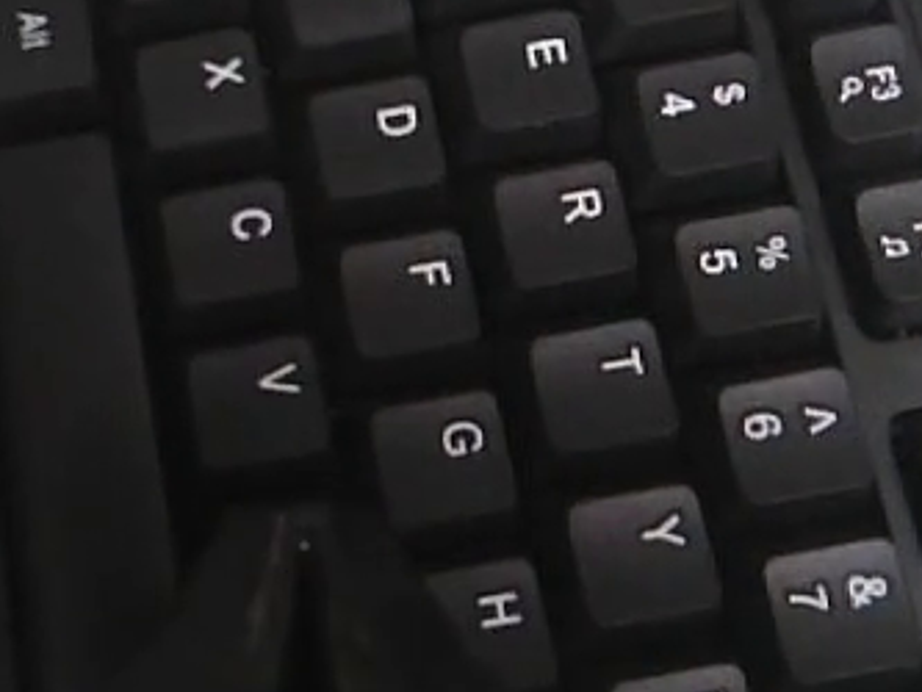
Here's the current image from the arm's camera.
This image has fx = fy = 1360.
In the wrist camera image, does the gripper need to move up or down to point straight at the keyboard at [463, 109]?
Up.

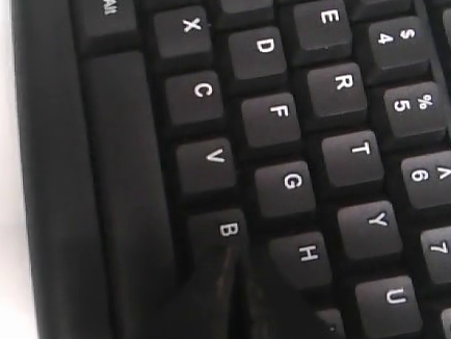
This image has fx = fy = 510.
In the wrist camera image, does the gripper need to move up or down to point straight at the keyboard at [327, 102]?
Up.

